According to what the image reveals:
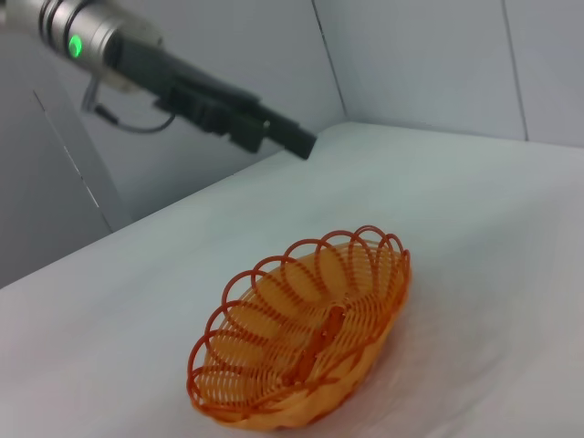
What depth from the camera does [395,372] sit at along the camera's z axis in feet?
1.328

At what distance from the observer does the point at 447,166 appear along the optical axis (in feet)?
2.232

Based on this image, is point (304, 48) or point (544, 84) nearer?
point (544, 84)

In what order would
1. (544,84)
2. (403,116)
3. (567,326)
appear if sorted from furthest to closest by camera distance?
(403,116), (544,84), (567,326)

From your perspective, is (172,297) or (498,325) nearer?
(498,325)

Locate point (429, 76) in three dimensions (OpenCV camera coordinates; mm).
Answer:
(179, -197, 758)

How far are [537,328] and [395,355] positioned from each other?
0.102 m

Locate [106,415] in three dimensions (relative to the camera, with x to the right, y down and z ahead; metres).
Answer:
(-0.168, 0.171, 0.488)

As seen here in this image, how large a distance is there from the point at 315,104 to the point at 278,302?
0.610 metres

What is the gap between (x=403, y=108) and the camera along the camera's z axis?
0.850 m

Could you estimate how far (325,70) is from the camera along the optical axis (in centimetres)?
101.6

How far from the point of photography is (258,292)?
488 millimetres

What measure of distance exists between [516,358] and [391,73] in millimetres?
558

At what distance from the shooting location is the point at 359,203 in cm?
67.8

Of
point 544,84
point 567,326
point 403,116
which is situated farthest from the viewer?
point 403,116

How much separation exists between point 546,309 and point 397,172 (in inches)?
13.62

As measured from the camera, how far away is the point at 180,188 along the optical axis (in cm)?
100.1

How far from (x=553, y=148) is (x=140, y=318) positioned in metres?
0.500

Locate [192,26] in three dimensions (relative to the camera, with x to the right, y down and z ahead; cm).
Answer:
(-17.4, -31.7, 91.1)

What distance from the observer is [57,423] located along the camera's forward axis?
0.501 metres

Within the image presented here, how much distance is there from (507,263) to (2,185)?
39.58 inches

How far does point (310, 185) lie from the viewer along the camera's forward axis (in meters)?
0.793

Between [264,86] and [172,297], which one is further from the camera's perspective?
[264,86]
